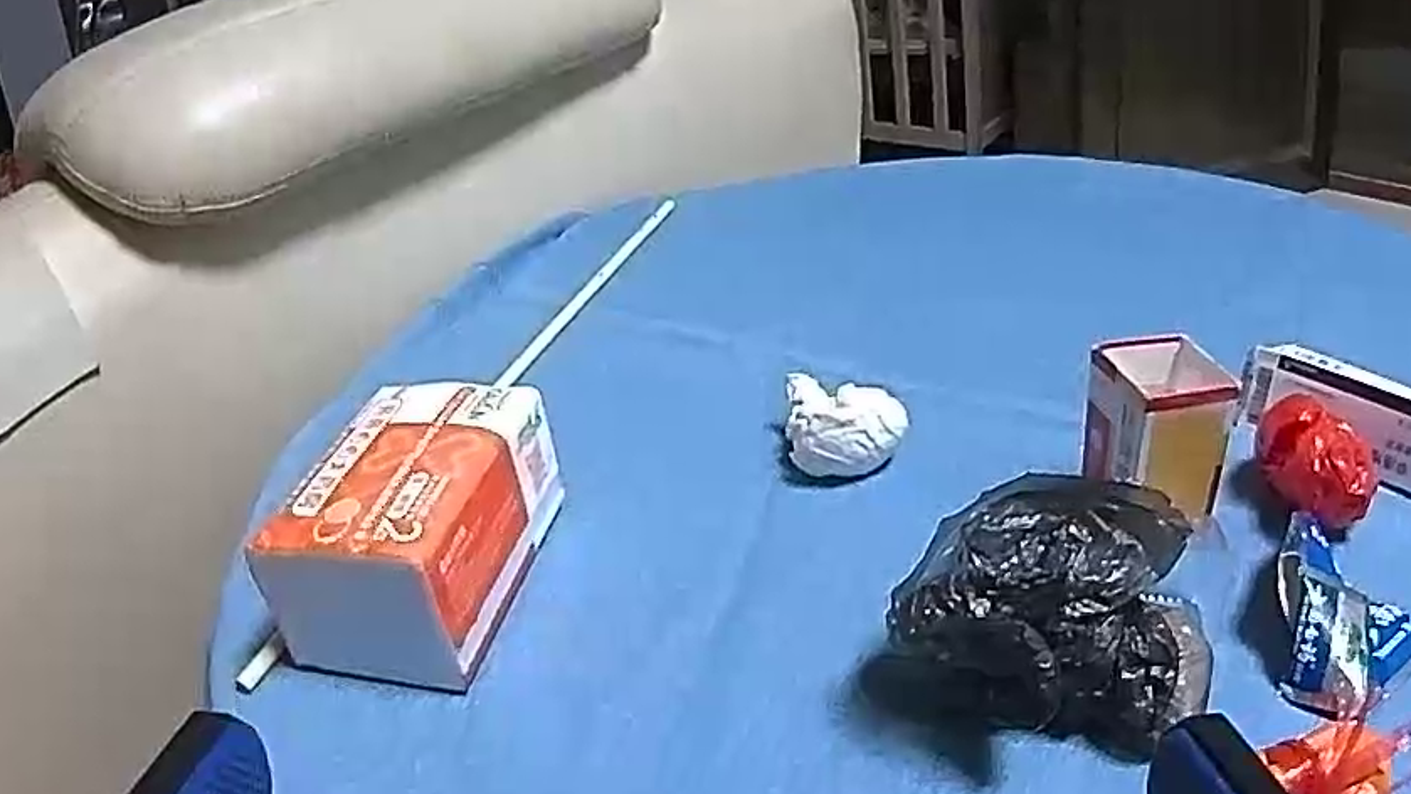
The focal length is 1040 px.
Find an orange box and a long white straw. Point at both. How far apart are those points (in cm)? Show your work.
Orange box: at (391, 566), depth ≈ 39.7 cm
Long white straw: at (663, 209), depth ≈ 90.5 cm
Difference in the image plane ≈ 26.4 cm
Depth difference = 90.5 - 39.7 = 50.8 cm
Total distance = sqrt(difference in the image plane^2 + depth difference^2) = sqrt(26.4^2 + 50.8^2) = 57.3 cm
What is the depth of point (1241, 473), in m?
0.49
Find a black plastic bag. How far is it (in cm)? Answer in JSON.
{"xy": [1036, 611], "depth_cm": 36.2}
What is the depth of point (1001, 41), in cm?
220.5
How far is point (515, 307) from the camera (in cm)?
75.4
